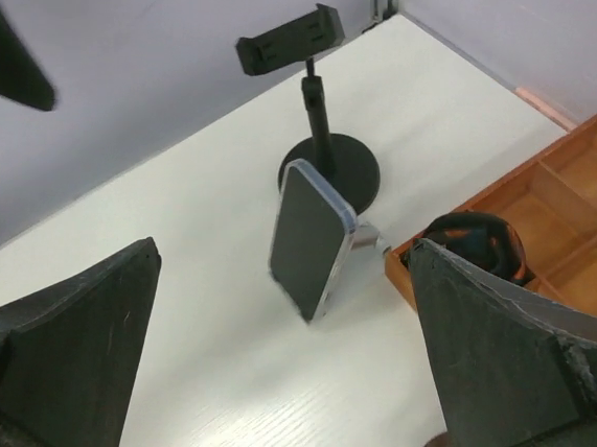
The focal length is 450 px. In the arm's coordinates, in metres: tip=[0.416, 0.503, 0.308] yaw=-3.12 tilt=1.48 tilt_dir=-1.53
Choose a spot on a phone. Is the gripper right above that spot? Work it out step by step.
Phone: at (316, 227)
Spot straight below the gripper: (335, 401)
Offset right in the image: about -0.002 m
Offset up in the image: about 0.099 m
Image right, in the arm's axes = (cos(yaw), sin(yaw)) = (cos(-3.12), sin(-3.12)) = (-1.000, -0.022)
Image up, in the arm's axes = (-sin(yaw), cos(yaw)) = (0.022, -1.000)
Move = offset right * image right + offset up * image up = -0.002 * (-1.000, -0.022) + 0.099 * (0.022, -1.000) = (0.004, -0.099) m
Goal = tip + move = (0.416, 0.503) + (0.004, -0.099) = (0.420, 0.404) m
Length of the move = sqrt(0.004^2 + (-0.099)^2) = 0.099 m
Lined up (within 0.02 m)? 0.099 >= 0.02, so no
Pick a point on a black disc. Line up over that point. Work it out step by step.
Black disc: at (352, 180)
Spot straight below the gripper: (335, 401)
Offset right in the image: about 0.032 m
Offset up in the image: about 0.216 m
Image right, in the arm's axes = (cos(yaw), sin(yaw)) = (cos(-3.12), sin(-3.12)) = (-1.000, -0.022)
Image up, in the arm's axes = (-sin(yaw), cos(yaw)) = (0.022, -1.000)
Move = offset right * image right + offset up * image up = 0.032 * (-1.000, -0.022) + 0.216 * (0.022, -1.000) = (-0.027, -0.217) m
Goal = tip + move = (0.416, 0.503) + (-0.027, -0.217) = (0.389, 0.286) m
Length of the move = sqrt((-0.027)^2 + (-0.217)^2) = 0.219 m
Already lined up (within 0.02 m)? 0.219 >= 0.02, so no
